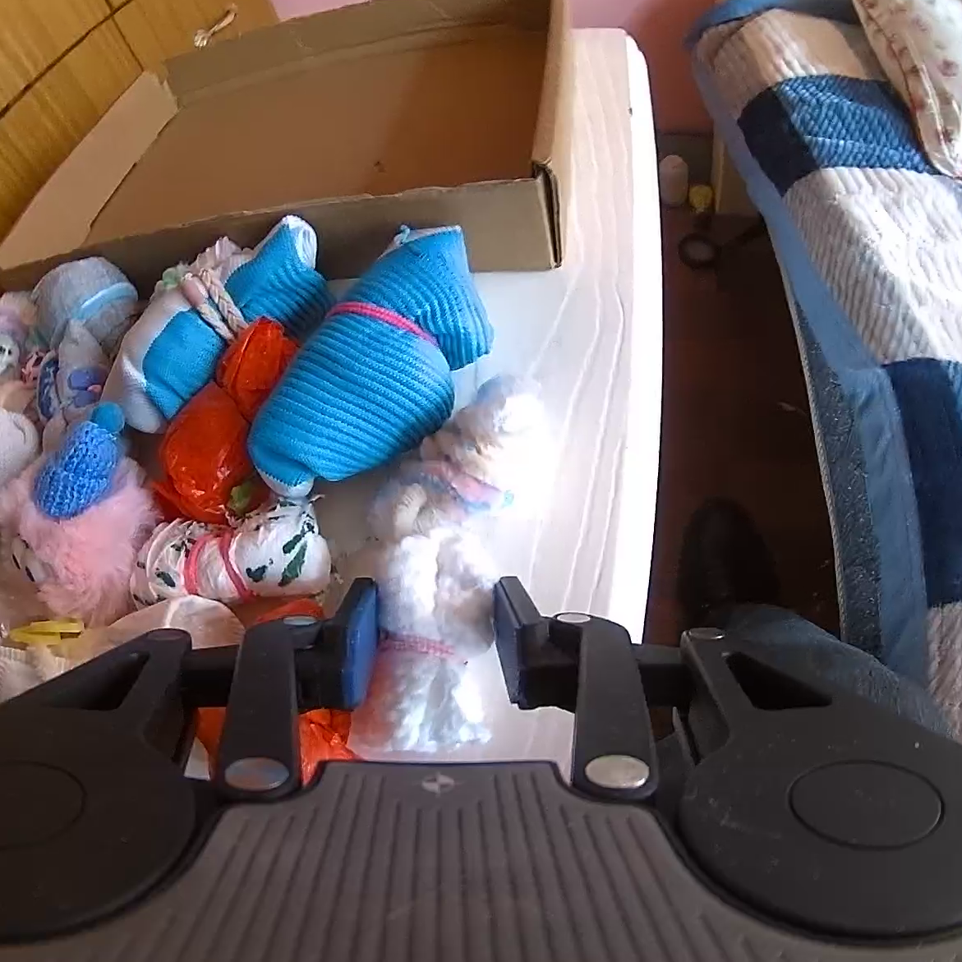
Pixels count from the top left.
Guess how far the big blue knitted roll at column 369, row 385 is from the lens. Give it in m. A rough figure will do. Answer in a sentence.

From the viewpoint of this photo, the big blue knitted roll at column 369, row 385 is 0.17 m away.

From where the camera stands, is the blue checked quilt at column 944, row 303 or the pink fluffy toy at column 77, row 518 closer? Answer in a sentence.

In the comparison between the blue checked quilt at column 944, row 303 and the pink fluffy toy at column 77, row 518, the closer to the camera is the pink fluffy toy.

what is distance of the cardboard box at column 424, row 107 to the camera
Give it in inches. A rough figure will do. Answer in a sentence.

In camera coordinates, the cardboard box at column 424, row 107 has a depth of 12 in.

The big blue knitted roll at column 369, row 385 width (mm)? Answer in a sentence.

To grasp the big blue knitted roll at column 369, row 385, the gripper must open about 47 mm.

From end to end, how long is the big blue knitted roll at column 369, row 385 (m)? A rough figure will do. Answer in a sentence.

End to end, the big blue knitted roll at column 369, row 385 spans about 0.09 m.

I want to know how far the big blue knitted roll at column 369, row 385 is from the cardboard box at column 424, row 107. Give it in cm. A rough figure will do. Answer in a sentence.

In the real scene, the big blue knitted roll at column 369, row 385 and the cardboard box at column 424, row 107 are separated by 22 cm, point to point.

